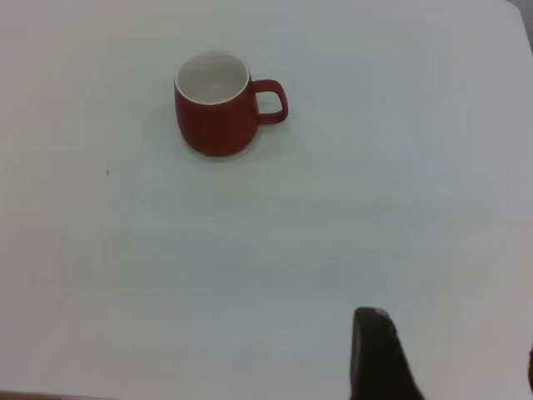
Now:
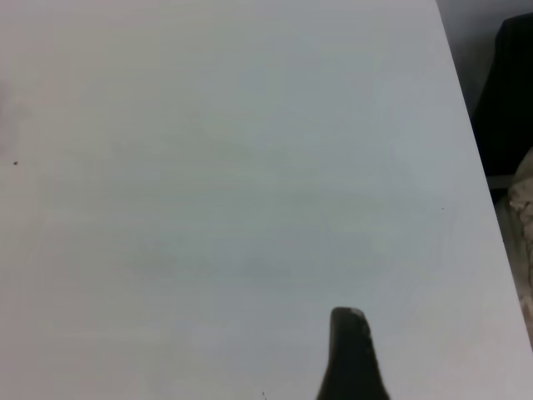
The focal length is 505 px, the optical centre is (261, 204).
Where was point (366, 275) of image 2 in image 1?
[449, 284]
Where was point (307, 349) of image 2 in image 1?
hidden
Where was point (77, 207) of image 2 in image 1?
[163, 210]
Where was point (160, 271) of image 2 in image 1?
[240, 272]
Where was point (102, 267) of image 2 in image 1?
[186, 268]
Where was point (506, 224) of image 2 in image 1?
out of view
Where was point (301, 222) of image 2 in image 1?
[380, 227]
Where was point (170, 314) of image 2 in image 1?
[250, 315]
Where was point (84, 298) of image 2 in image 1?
[170, 296]
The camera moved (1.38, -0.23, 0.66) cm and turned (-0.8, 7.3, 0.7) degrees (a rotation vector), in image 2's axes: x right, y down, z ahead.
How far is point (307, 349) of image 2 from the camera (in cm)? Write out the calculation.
In image 1: hidden, so can't triangulate
Depth by eye ≈ 46.0 cm
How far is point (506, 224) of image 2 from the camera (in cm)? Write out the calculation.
In image 1: out of view, so can't triangulate
Depth by eye ≈ 79.4 cm
